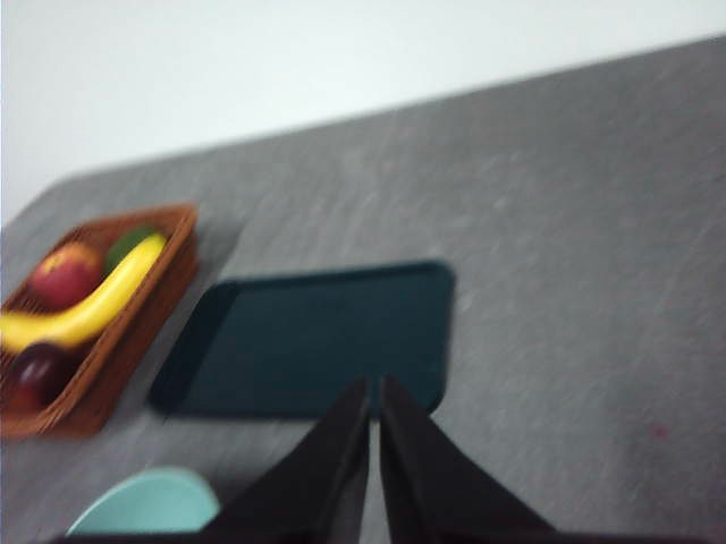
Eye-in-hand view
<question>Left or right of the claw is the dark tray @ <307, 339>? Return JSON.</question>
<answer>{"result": "left"}</answer>
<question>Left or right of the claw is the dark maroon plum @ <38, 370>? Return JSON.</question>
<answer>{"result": "left"}</answer>
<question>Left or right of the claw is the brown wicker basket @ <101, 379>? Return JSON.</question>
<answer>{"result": "left"}</answer>
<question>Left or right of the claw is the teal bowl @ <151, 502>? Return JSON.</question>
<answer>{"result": "left"}</answer>
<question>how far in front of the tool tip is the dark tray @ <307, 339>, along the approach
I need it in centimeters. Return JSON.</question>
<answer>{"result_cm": 29.5}</answer>
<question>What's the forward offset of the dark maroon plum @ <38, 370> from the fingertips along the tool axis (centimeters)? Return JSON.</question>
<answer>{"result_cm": 27.4}</answer>
